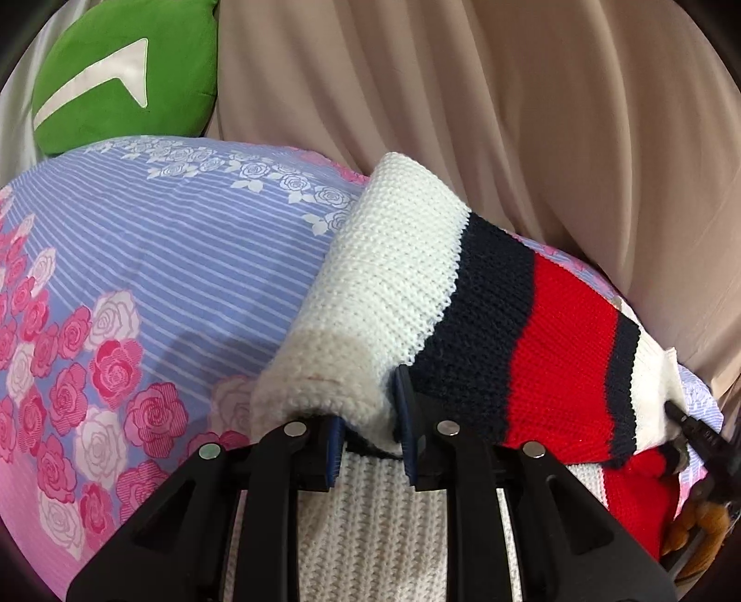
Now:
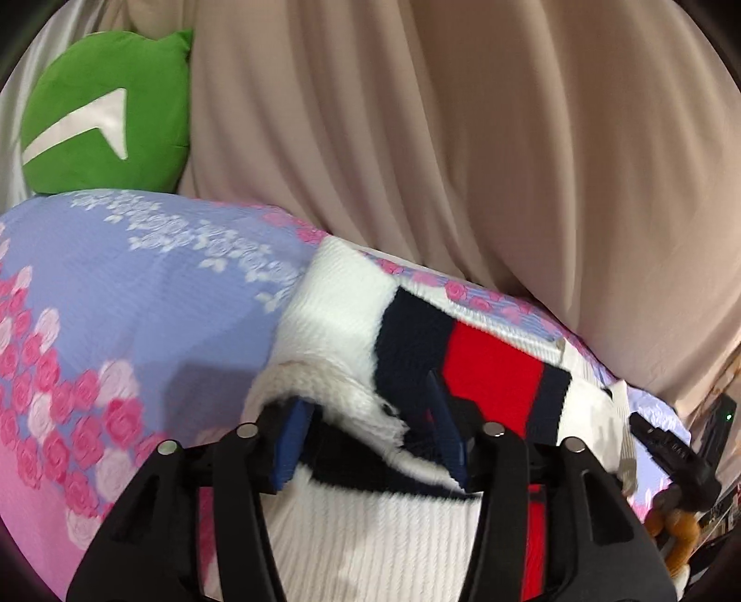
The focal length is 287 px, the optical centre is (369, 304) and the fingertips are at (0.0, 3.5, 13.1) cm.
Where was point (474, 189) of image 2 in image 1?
[526, 132]
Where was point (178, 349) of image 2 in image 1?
[200, 271]
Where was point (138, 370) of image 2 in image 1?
[142, 301]
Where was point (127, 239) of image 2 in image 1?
[145, 170]
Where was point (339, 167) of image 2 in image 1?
[383, 106]
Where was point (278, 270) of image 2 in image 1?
[326, 194]
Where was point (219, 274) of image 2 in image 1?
[255, 194]
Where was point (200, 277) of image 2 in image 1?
[231, 197]
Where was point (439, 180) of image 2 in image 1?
[493, 116]
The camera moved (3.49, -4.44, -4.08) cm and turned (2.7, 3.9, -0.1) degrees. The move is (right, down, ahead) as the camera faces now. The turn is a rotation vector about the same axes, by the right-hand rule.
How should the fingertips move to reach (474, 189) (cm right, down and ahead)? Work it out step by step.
Same point in image 1: (526, 132)
Lens distortion: too large to triangulate
Depth by eye: about 29.1 cm
Right of the camera: about 11.9 cm
Down from the camera: about -13.1 cm
From the fingertips = (right, down, depth) - fingertips = (11.9, -13.1, 29.1) - (0.0, 3.5, 13.1) = (11.9, -16.6, 16.0) cm
Is that point where the fingertips would close? no
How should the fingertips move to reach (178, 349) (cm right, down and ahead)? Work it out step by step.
Same point in image 1: (200, 271)
Lens distortion: too large to triangulate
Depth by eye: about 17.3 cm
Right of the camera: about -13.8 cm
Down from the camera: about 3.3 cm
From the fingertips = (right, down, depth) - fingertips = (-13.8, 3.3, 17.3) - (0.0, 3.5, 13.1) = (-13.8, -0.2, 4.2) cm
Is that point where the fingertips would close? no
